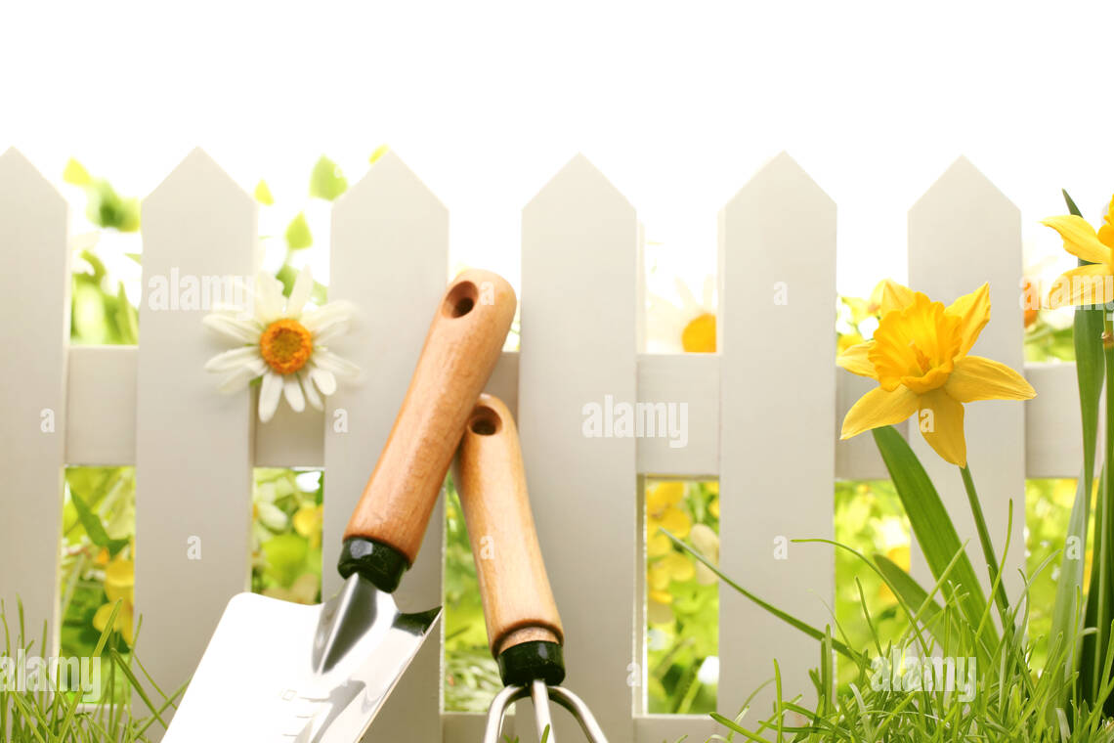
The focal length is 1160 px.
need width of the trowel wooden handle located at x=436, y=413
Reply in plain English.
About 33 millimetres, judging by the image.
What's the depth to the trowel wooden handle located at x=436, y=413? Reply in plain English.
The camera is 588 millimetres from the trowel wooden handle located at x=436, y=413.
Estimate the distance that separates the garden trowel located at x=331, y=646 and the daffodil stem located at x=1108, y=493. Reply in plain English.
My estimate is 384 millimetres.
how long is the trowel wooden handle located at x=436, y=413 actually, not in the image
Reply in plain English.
Looks like 147 millimetres.
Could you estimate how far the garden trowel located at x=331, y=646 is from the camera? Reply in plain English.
It's roughly 593 millimetres from the lens.
